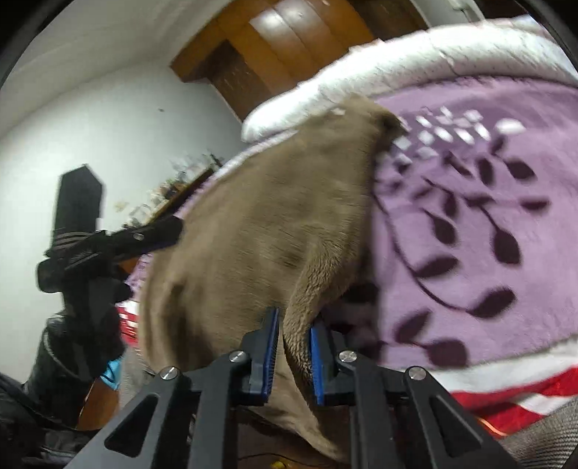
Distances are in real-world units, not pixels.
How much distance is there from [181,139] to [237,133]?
113.5 centimetres

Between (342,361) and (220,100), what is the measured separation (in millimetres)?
4184

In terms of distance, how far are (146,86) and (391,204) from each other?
3.586 m

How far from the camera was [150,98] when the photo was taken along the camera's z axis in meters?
2.247

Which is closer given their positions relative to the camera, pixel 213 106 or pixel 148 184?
pixel 148 184

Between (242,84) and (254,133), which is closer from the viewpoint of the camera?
(254,133)

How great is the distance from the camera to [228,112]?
338.1 centimetres

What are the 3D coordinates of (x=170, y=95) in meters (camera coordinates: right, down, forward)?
(-1.711, -2.058, 2.499)

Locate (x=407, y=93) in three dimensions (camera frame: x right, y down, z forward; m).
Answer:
(0.252, -0.313, 0.372)

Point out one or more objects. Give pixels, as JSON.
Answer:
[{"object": "purple bedspread", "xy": [491, 215]}, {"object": "wooden wardrobe", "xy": [289, 43]}]

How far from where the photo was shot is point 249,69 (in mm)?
2872

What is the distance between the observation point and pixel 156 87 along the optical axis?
2.322 meters

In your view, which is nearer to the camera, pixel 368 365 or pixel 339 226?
pixel 368 365

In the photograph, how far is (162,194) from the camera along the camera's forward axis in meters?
2.113

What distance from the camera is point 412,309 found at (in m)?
0.107

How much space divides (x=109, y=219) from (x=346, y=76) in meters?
2.267

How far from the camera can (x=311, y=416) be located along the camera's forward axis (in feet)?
0.255

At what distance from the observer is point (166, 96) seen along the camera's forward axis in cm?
244.9
